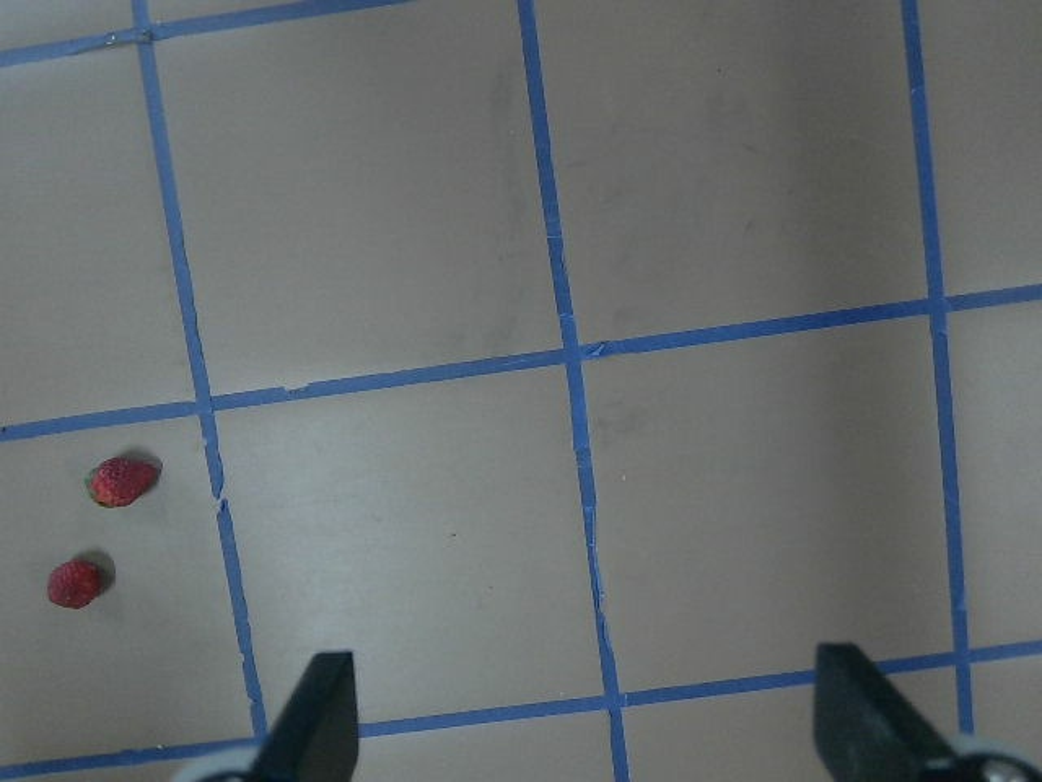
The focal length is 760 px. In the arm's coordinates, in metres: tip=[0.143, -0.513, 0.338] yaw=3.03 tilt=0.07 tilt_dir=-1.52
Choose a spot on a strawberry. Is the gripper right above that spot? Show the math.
Strawberry: at (121, 479)
Where the gripper would land: (553, 462)
Gap right in the picture ≈ -0.274 m
Gap up in the picture ≈ -0.003 m
Picture right, in the arm's axes = (cos(yaw), sin(yaw)) = (cos(3.03), sin(3.03)) = (-0.994, 0.111)
Picture up, in the arm's axes = (-sin(yaw), cos(yaw)) = (-0.111, -0.994)
Move = gap right × picture right + gap up × picture up = -0.274 × (-0.994, 0.111) + (-0.003) × (-0.111, -0.994) = (0.273, -0.027) m
New position = tip + move = (0.143, -0.513) + (0.273, -0.027) = (0.416, -0.540) m
Length of the move = √(0.273² + (-0.027)²) = 0.274 m
Lined up (within 0.02 m)? 0.274 ≥ 0.02, so no
